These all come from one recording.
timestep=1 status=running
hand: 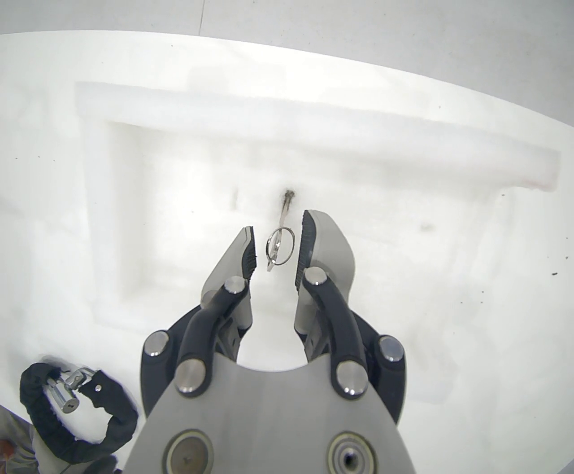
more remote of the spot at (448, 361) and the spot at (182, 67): the spot at (448, 361)
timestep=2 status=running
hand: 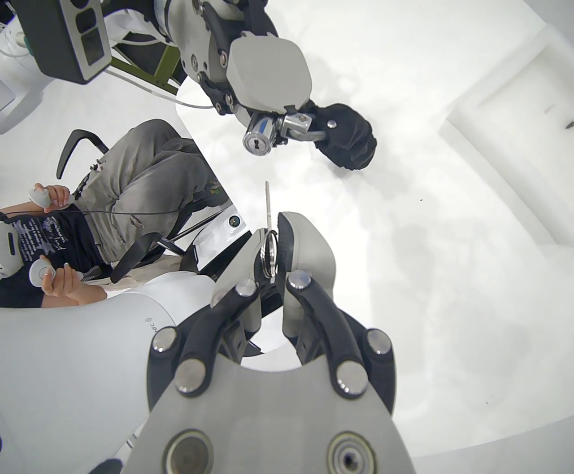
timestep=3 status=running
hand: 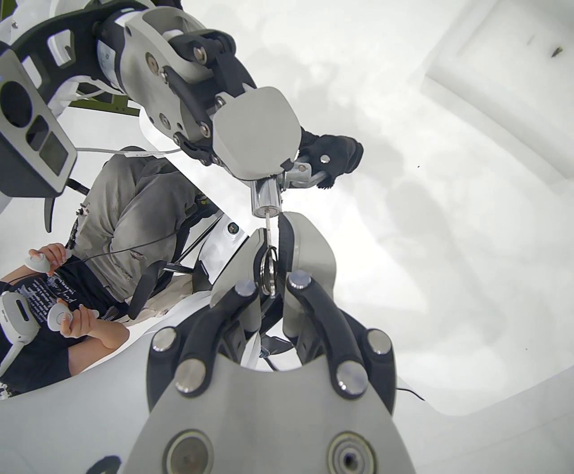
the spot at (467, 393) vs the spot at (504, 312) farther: the spot at (467, 393)
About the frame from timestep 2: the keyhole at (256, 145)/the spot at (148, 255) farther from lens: the spot at (148, 255)
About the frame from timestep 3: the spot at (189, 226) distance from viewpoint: 780 mm
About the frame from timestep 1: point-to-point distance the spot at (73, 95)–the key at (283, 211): 201 mm
